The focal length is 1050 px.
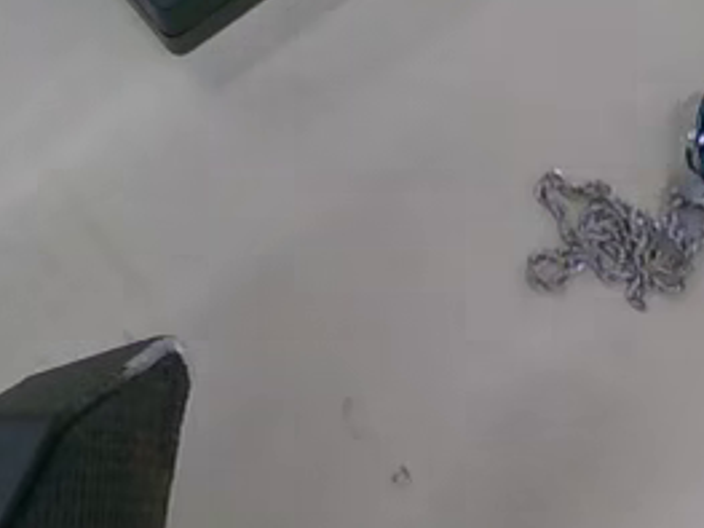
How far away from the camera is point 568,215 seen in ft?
0.641

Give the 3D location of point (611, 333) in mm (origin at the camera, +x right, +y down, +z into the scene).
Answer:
(48, 13, 191)

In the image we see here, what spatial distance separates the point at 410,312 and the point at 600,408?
39 mm

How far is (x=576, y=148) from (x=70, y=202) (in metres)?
0.094

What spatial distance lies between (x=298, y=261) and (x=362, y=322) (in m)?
0.016

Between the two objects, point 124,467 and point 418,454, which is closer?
point 124,467

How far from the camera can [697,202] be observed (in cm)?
19.3

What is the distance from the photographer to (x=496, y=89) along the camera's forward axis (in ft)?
0.656

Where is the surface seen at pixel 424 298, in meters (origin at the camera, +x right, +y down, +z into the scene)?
(0.013, 0.007, 0.192)

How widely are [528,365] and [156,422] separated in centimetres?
10.5

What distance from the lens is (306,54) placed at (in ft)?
0.657

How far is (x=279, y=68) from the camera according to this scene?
0.655 ft

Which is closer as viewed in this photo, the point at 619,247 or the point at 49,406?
the point at 49,406

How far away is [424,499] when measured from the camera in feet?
0.606

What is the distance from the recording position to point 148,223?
193 mm

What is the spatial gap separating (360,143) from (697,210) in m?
0.065

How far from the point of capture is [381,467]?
18.5cm

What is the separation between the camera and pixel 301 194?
0.195 meters

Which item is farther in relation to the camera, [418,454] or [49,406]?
[418,454]

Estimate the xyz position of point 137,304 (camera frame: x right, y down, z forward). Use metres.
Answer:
(-0.038, 0.007, 0.190)

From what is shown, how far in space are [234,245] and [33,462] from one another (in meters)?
0.122
